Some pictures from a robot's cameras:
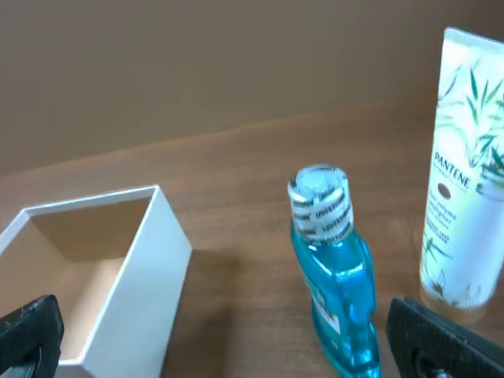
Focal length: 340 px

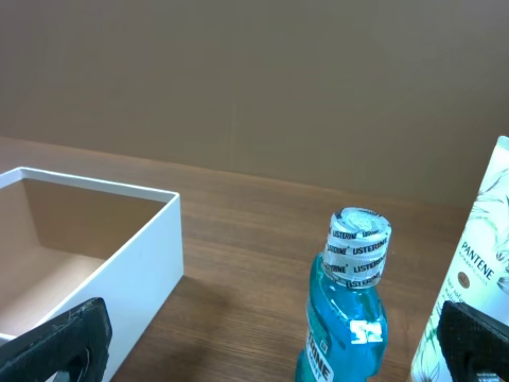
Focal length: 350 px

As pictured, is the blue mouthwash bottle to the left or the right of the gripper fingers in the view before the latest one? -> right
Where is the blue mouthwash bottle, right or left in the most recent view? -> right
